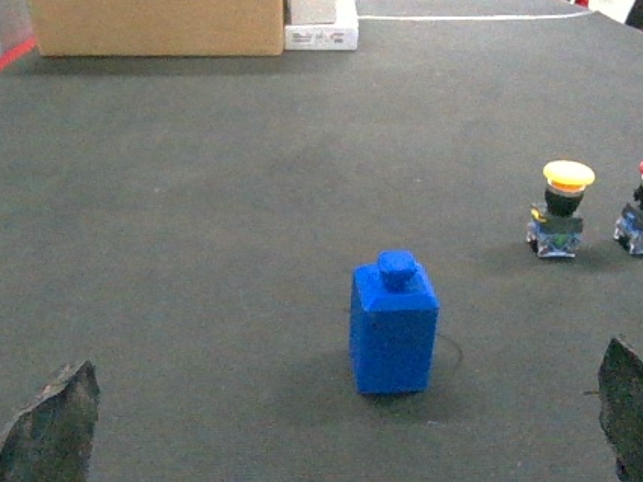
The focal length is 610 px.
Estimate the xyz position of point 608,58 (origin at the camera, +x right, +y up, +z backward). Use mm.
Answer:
(523, 335, -1142)

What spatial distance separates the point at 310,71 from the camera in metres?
1.05

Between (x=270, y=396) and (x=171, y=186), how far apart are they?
34.0cm

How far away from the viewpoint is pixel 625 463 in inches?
3.88

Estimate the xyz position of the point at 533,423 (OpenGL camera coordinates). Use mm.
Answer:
(129, -113, -382)

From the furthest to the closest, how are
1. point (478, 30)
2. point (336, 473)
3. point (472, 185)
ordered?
point (478, 30) → point (472, 185) → point (336, 473)

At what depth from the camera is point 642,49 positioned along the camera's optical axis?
3.969ft

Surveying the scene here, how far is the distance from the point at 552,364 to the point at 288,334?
7.29 inches

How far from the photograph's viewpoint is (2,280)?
1.659 feet

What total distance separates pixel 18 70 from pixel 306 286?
82.5cm

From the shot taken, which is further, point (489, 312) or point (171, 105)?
point (171, 105)

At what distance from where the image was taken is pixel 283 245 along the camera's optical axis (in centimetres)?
55.9

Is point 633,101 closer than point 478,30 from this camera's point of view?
Yes

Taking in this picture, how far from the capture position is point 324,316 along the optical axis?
468 millimetres

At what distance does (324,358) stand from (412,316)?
0.09m

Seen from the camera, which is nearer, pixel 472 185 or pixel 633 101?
pixel 472 185

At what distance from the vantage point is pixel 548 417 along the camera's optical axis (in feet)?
1.27

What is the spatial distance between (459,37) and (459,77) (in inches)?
11.82

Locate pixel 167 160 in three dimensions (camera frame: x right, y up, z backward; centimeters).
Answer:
(-18.7, 9.6, -72.7)

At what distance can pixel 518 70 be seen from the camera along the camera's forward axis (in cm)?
107.2

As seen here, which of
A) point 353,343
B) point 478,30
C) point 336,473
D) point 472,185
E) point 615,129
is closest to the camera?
point 336,473

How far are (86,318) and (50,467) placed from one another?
1.338 ft

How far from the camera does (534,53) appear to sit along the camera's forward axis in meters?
1.18
